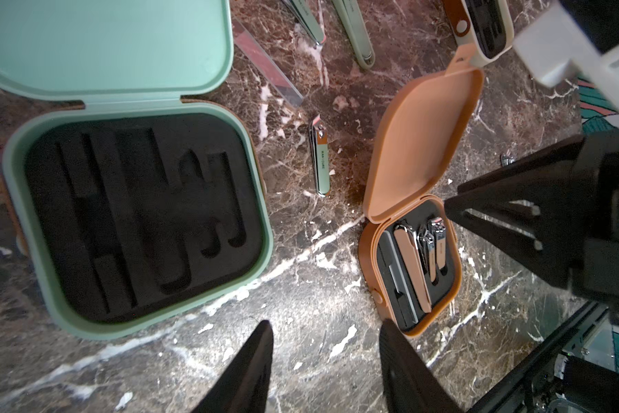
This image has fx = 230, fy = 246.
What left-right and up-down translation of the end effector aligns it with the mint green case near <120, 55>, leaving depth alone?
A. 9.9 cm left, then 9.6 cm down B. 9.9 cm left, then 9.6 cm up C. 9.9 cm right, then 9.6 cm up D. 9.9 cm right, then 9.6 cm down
B.
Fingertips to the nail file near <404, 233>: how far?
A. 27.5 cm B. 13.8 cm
B.
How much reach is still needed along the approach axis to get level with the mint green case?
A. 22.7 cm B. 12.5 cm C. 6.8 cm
C.
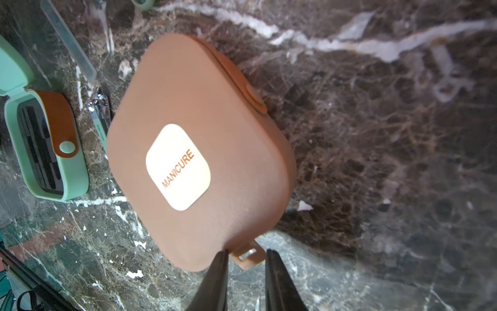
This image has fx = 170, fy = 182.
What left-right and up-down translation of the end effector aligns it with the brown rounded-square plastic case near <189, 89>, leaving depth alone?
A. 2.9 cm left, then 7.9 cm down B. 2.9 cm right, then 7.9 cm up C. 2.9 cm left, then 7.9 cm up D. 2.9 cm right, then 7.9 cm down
C.
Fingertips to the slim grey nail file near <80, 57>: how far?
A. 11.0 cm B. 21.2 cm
B.
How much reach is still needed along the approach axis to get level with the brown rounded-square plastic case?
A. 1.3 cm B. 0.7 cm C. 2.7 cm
C.
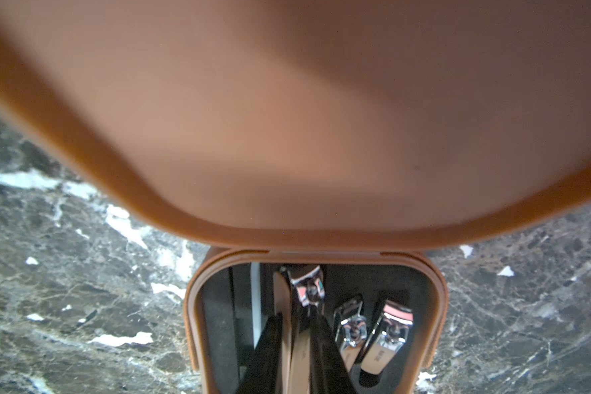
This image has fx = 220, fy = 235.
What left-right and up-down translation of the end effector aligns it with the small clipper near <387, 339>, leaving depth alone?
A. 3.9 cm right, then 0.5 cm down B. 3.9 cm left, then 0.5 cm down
A.
